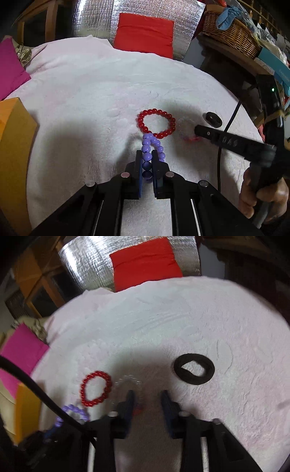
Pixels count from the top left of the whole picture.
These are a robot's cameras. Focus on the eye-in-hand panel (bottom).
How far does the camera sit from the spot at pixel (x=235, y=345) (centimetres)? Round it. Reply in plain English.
From where the picture was taken, the spot at pixel (x=235, y=345) is about 13 centimetres away.
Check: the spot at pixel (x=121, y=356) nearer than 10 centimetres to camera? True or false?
false
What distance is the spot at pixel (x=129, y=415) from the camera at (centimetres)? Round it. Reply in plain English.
The spot at pixel (x=129, y=415) sits 9 centimetres from the camera.
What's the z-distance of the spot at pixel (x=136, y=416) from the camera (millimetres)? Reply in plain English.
From the lens, the spot at pixel (x=136, y=416) is about 121 millimetres away.
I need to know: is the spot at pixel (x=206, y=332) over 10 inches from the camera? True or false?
false
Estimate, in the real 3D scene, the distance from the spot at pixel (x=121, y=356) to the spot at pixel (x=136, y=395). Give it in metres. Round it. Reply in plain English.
The spot at pixel (x=121, y=356) and the spot at pixel (x=136, y=395) sit about 0.07 metres from each other.
